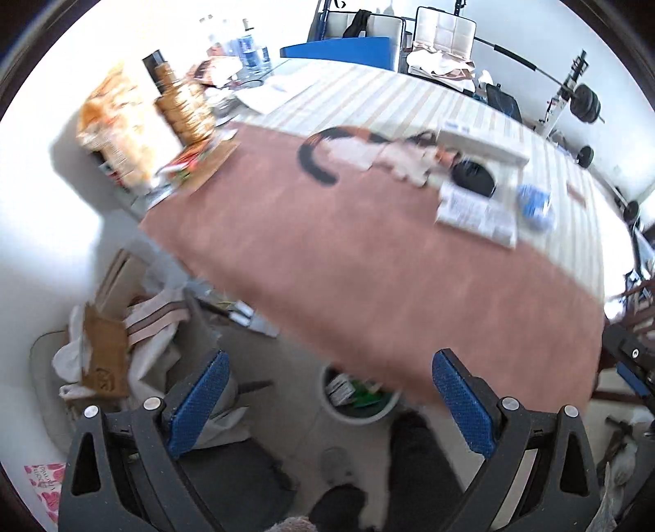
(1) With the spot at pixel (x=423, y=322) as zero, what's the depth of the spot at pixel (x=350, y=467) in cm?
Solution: 48.8 cm.
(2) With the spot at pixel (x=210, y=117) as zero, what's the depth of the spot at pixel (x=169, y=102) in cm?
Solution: -9.2 cm.
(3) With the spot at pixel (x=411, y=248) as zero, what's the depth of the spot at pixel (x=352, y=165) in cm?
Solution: 5.5 cm.
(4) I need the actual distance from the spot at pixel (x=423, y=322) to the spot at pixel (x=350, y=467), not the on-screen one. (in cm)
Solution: 84.5 cm.
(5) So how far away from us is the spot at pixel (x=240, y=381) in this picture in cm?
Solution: 98.2 cm.
